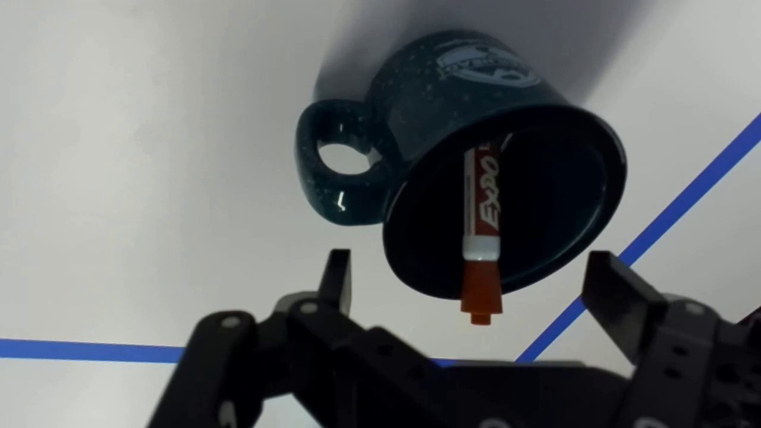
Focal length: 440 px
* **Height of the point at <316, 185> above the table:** 6.8 centimetres
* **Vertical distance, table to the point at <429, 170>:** 8.5 centimetres
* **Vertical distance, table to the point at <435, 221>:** 6.6 centimetres
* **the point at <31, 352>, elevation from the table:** 0.0 centimetres
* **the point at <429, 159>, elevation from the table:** 8.4 centimetres
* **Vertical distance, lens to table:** 20.7 centimetres
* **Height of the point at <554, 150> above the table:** 6.4 centimetres
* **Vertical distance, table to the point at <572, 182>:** 7.4 centimetres
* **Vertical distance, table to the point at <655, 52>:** 0.0 centimetres
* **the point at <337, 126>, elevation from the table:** 2.4 centimetres
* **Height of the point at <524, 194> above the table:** 6.3 centimetres
